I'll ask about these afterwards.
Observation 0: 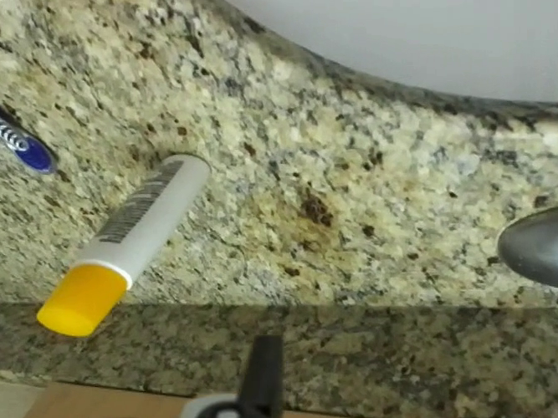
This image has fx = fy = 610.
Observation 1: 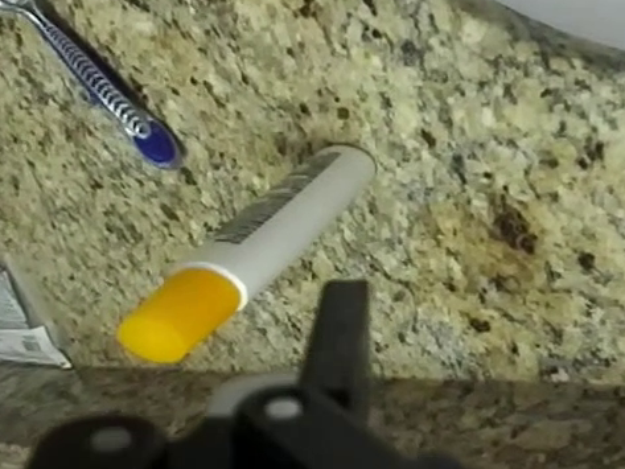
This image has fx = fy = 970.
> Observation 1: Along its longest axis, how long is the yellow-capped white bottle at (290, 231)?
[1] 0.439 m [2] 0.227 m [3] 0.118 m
3
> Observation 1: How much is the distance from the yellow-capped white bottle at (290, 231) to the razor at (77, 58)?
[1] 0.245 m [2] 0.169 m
2
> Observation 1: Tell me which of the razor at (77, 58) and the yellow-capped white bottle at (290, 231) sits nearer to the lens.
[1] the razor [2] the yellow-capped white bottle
2
